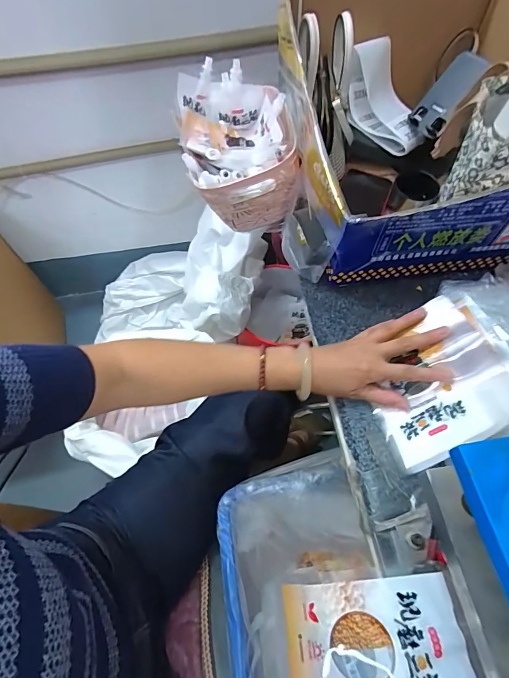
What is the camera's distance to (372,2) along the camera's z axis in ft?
2.002

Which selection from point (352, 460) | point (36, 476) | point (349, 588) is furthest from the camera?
point (36, 476)

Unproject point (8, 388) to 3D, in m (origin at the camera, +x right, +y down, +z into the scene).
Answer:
(-0.178, 0.036, 0.271)

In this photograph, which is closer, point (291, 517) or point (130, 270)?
point (291, 517)

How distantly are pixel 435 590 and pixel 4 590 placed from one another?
1.062 feet

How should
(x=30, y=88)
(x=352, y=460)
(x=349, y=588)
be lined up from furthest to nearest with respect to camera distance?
(x=30, y=88)
(x=352, y=460)
(x=349, y=588)

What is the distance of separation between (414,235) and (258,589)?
568 millimetres

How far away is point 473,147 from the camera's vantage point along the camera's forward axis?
432 millimetres

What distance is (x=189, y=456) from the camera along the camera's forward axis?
1.920 feet

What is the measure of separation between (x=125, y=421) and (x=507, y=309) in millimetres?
827

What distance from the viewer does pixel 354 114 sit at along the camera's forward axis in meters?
0.660

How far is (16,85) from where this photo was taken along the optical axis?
0.766 metres

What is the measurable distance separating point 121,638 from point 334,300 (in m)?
0.451

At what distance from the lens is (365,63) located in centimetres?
61.7

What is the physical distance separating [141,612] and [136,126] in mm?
951

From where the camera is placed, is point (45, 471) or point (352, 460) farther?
point (45, 471)

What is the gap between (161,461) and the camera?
58.5 cm

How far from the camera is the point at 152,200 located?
106.0 centimetres

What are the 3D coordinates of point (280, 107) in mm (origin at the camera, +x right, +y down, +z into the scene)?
(41, -359, 582)

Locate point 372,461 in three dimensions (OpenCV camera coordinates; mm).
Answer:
(135, 140, 429)

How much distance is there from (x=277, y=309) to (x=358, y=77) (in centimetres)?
58.3

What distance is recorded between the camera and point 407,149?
2.030 feet
